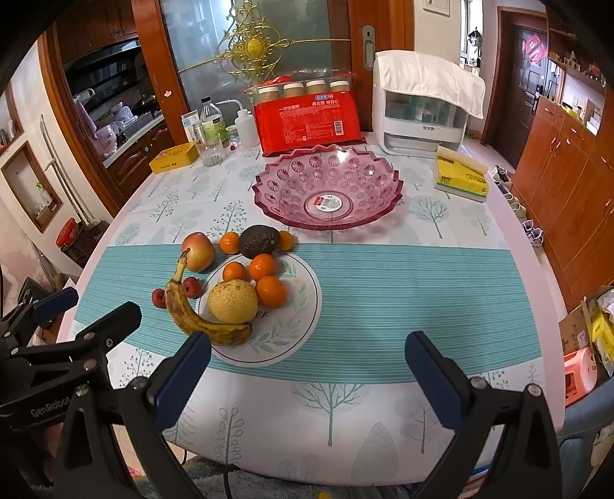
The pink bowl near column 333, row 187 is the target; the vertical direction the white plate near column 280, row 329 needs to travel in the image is up.
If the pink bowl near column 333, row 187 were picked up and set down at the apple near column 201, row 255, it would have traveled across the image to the left.
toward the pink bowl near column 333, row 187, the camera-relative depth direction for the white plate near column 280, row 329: farther
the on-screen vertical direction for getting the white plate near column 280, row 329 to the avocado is up
